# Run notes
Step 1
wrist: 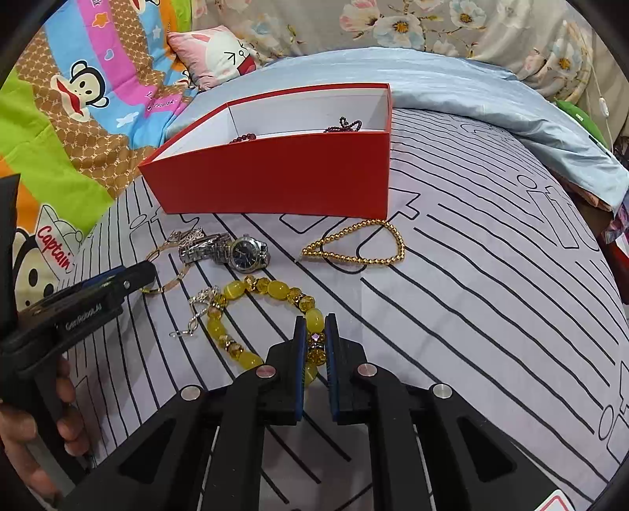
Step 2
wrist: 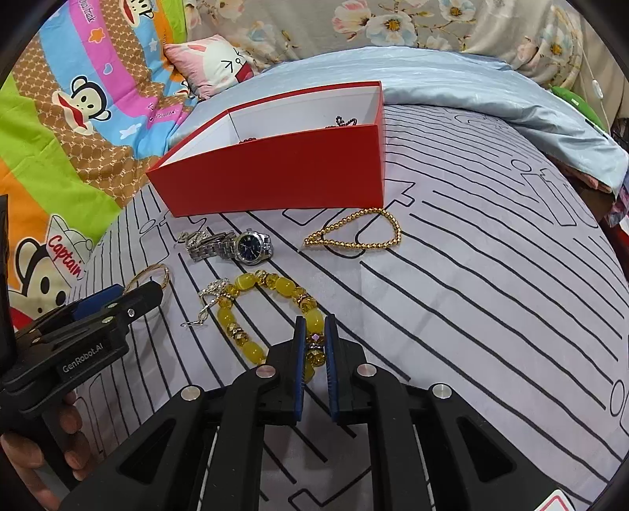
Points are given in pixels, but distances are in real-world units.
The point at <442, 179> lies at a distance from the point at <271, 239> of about 15 cm.
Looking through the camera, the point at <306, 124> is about 30 cm away.
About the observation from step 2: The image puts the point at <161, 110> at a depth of 52 cm.
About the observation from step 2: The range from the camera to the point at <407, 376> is 10 cm.
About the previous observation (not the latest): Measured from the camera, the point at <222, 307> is 15 cm away.
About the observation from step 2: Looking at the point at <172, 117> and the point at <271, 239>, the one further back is the point at <172, 117>.
